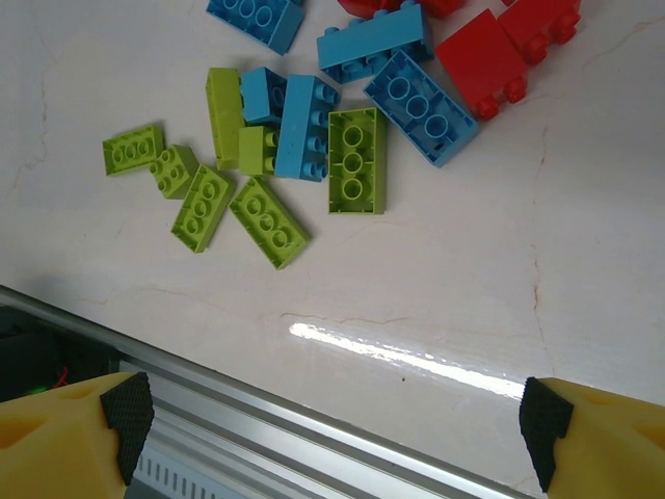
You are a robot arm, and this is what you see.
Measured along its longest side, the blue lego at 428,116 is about 2.6 in.
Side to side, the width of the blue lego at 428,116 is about 1.2 in.
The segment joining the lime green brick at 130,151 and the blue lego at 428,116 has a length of 10.2 in.
